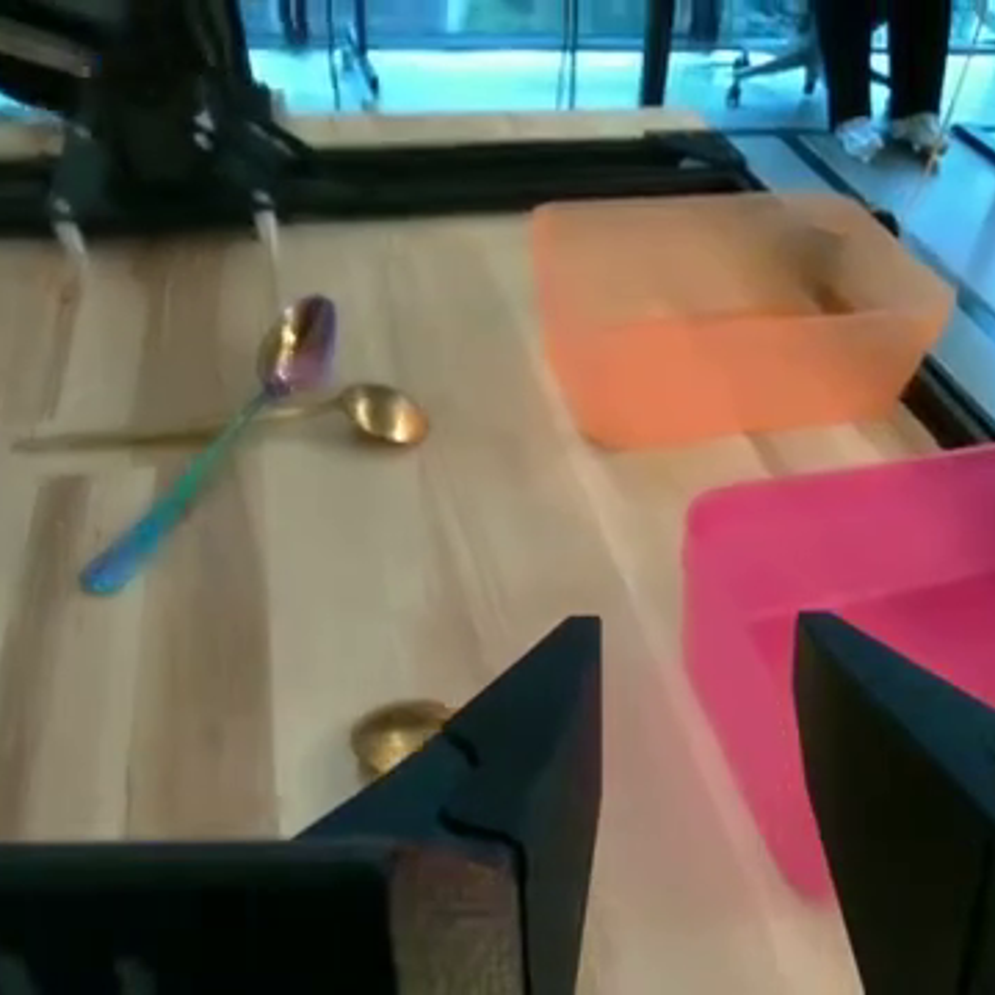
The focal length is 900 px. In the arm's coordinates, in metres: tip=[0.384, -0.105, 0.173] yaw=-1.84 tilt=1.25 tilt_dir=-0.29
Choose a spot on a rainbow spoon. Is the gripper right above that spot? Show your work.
Rainbow spoon: pixel (283, 346)
Where the gripper would land: below the image
Offset right in the image: about -0.159 m
Offset up in the image: about 0.302 m
Image right, in the arm's axes = (cos(yaw), sin(yaw)) = (cos(-1.84), sin(-1.84)) = (-0.266, -0.964)
Image up, in the arm's axes = (-sin(yaw), cos(yaw)) = (0.964, -0.266)
Move = offset right * image right + offset up * image up = -0.159 * (-0.266, -0.964) + 0.302 * (0.964, -0.266) = (0.333, 0.073) m
New position = tip + move = (0.384, -0.105) + (0.333, 0.073) = (0.717, -0.032) m
Distance to move = sqrt(0.333^2 + 0.073^2) = 0.341 m
Lined up (within 0.02 m)? 0.341 >= 0.02, so no
